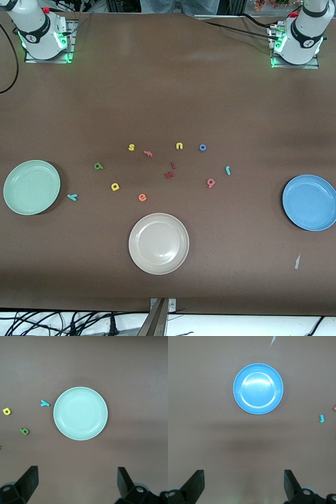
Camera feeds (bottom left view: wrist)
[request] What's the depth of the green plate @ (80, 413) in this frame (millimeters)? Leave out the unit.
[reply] 515
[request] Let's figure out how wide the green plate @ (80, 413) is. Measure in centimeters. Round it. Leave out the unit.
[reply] 20
